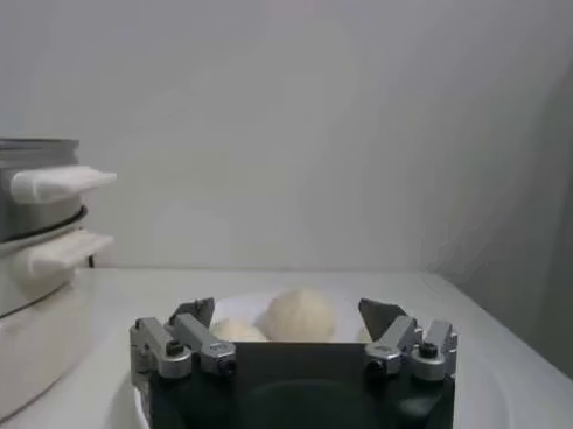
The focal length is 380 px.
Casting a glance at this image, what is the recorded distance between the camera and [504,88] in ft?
1.905

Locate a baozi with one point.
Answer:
[300,316]

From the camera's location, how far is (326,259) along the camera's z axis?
0.630m

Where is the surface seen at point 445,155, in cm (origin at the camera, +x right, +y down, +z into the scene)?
(24.6, -9.2, 60.3)

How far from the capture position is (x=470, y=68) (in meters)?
0.573

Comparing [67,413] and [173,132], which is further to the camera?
[173,132]

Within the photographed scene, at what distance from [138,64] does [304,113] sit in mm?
257

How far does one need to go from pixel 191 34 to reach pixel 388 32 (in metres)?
0.285

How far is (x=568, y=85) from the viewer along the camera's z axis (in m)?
0.580

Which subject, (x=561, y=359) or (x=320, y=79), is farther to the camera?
(x=561, y=359)

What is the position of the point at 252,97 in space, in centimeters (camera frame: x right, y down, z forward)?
(-5.2, -17.7, 57.5)

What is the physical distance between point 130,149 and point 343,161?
33.4 centimetres

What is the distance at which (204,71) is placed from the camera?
0.564 metres

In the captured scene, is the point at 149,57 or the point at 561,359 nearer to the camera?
the point at 149,57

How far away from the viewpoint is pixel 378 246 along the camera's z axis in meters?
0.630

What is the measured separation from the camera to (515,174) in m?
0.612

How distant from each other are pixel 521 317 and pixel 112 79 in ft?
2.538

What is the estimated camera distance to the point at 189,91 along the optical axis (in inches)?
22.40
